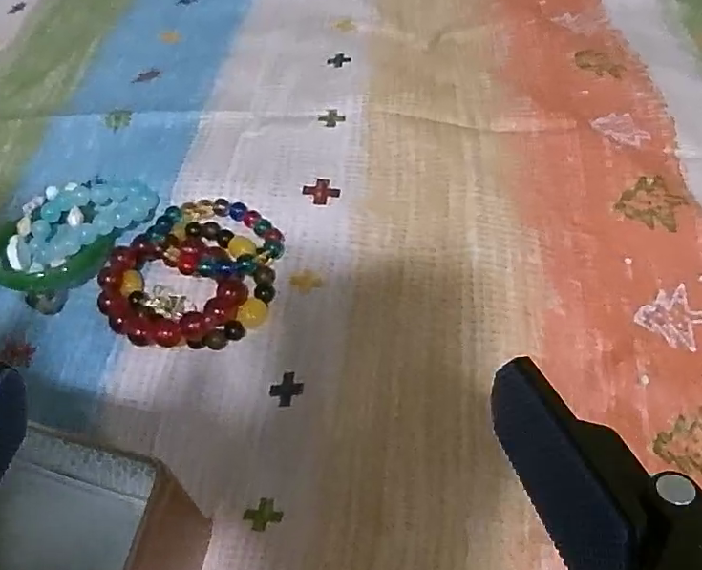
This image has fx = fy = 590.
- So how far away from us is point [33, 247] in this picture?
A. 0.149 m B. 0.296 m
- B.
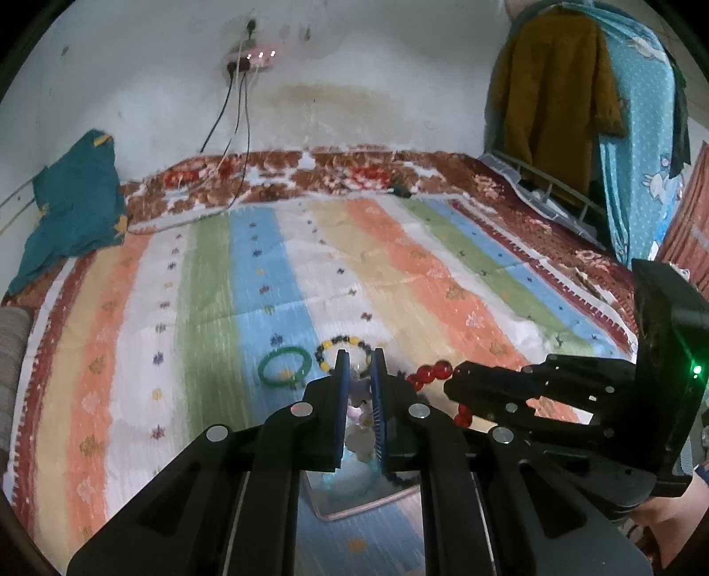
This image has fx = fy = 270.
- So how far away from us is point [380, 130] in this picture?
A. 0.982 m B. 1.523 m
- A.
